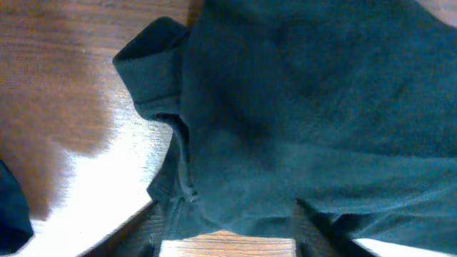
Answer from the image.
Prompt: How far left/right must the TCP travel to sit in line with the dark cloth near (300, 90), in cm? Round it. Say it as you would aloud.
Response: right four centimetres

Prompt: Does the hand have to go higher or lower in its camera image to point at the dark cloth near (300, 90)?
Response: up

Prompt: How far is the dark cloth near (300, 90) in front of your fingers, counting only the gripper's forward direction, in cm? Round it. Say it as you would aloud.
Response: four centimetres

